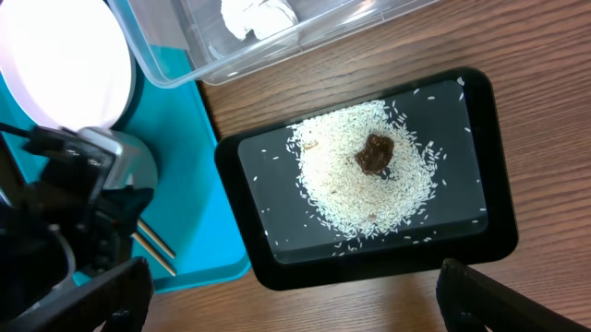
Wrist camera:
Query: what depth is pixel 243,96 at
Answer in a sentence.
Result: The image puts pixel 243,96 at a depth of 34.0 cm.
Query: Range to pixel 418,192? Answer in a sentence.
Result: Pixel 418,192 lies at roughly 32.0 cm from the camera.
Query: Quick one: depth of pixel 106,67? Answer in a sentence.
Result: Along the camera's viewing axis, pixel 106,67 is 36.0 cm out.
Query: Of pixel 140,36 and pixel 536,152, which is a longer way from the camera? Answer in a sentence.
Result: Looking at pixel 140,36 and pixel 536,152, the one further back is pixel 536,152.
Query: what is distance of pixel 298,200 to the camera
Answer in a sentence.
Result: The depth at pixel 298,200 is 35.2 cm.
